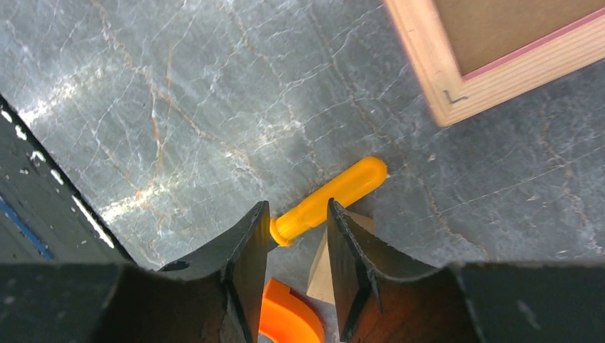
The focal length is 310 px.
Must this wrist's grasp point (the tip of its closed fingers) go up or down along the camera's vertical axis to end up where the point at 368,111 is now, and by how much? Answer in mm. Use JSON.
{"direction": "up", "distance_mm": 48}

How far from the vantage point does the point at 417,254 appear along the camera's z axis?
186mm

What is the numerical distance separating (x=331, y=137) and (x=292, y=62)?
4.3cm

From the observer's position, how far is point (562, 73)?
11.9cm

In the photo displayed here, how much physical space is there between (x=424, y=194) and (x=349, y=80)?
74 millimetres

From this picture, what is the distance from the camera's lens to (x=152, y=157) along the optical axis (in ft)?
0.622

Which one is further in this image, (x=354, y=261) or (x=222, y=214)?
(x=222, y=214)

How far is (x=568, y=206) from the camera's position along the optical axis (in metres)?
0.159

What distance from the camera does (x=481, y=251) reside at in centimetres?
17.8

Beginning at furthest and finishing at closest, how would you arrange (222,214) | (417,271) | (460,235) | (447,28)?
(222,214) > (460,235) > (447,28) > (417,271)

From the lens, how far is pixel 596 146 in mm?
146

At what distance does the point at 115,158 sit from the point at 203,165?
59mm

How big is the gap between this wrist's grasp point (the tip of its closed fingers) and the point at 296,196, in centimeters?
3.4

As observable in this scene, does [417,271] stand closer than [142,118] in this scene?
Yes

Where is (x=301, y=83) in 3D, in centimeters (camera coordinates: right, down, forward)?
(0.0, -4.5, 15.7)

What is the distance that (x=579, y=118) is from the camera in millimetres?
142

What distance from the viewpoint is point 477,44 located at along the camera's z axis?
0.128 m

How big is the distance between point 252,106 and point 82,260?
0.191 meters

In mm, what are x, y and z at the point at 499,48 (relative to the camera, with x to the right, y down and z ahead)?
(83, -51, 127)

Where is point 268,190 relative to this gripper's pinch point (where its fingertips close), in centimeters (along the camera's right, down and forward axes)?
(-1.8, -0.6, 3.6)

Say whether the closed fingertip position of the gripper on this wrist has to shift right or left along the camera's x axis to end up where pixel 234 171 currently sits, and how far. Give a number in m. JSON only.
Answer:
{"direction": "left", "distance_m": 0.038}

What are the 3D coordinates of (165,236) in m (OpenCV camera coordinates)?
(-0.094, 0.044, 0.214)

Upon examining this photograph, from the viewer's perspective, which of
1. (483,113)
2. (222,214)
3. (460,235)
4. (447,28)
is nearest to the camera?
(447,28)

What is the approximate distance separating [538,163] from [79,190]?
277 mm

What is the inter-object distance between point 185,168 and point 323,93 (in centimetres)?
9.6

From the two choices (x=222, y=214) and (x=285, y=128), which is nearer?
(x=285, y=128)

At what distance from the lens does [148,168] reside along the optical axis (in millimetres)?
193
